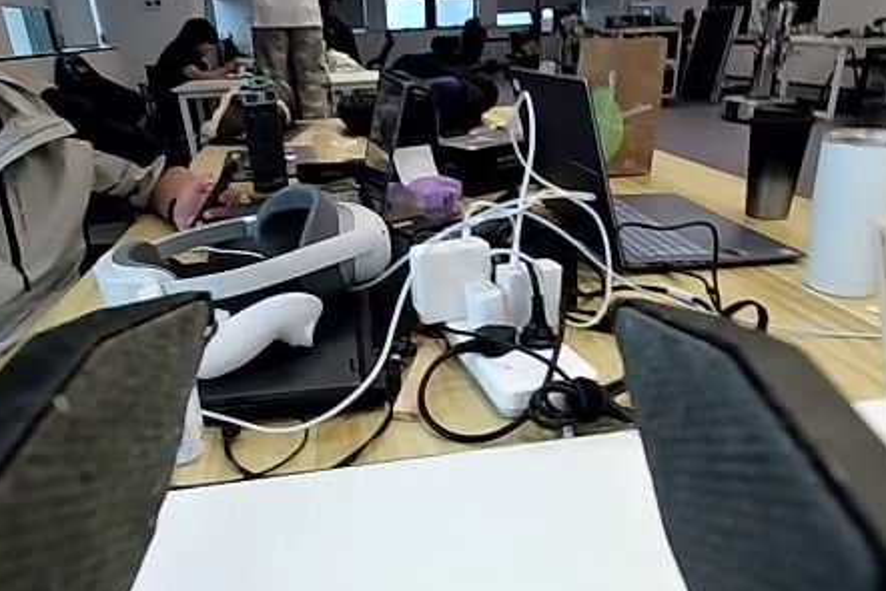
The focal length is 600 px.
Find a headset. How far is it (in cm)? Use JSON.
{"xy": [311, 239], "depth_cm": 61.7}
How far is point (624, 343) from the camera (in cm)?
9.6
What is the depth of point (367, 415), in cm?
52.6
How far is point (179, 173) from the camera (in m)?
1.110
